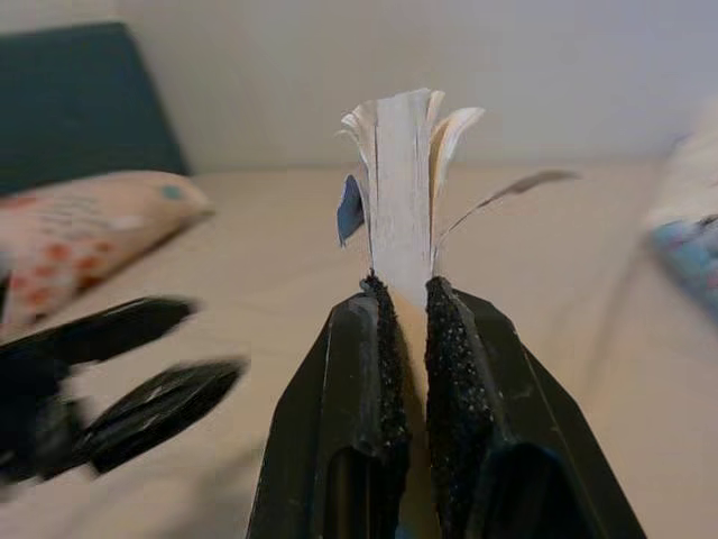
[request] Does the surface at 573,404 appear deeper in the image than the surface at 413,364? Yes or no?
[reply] no
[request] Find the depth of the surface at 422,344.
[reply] ~10 cm
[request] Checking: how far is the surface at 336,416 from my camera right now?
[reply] ~6 cm
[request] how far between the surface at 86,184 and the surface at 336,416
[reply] ~94 cm
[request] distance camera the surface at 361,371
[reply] ~7 cm
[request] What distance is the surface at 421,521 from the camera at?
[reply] ~8 cm
